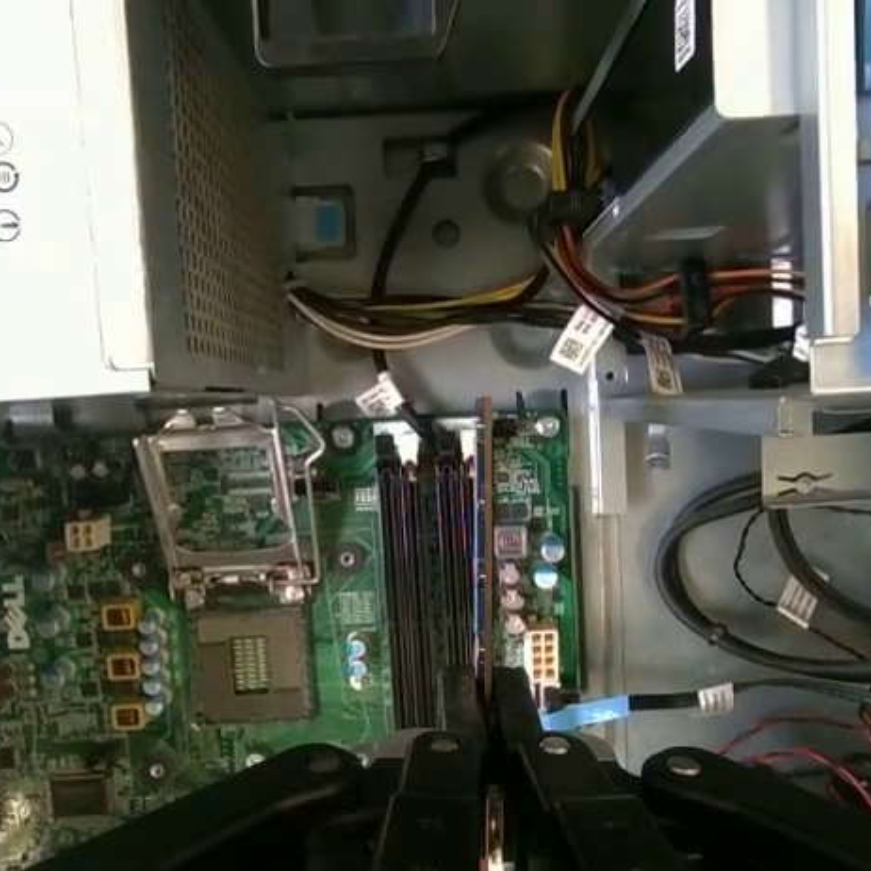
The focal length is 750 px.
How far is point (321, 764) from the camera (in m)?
0.11
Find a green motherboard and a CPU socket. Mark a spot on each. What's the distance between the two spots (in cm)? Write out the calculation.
Green motherboard: at (57, 623), depth ≈ 26.7 cm
CPU socket: at (242, 660), depth ≈ 26.9 cm
Difference in the image plane ≈ 6.8 cm
Depth difference = 26.9 - 26.7 = 0.2 cm
Straight-line distance = sqrt(difference in the image plane^2 + depth difference^2) = sqrt(6.8^2 + 0.2^2) = 6.8 cm
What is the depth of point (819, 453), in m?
0.22
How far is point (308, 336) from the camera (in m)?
0.27
